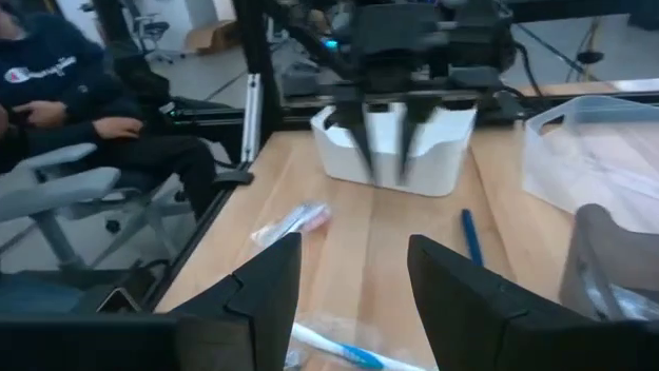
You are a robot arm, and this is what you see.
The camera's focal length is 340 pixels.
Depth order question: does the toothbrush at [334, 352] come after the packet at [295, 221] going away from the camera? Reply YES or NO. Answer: NO
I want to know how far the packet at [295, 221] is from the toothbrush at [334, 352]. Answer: 6.4 inches
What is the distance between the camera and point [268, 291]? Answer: 2.7 inches
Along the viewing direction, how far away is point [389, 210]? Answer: 16.1 inches
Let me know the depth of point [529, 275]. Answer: 12.1 inches
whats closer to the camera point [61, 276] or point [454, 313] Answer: point [454, 313]
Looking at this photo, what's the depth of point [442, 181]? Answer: 15.9 inches
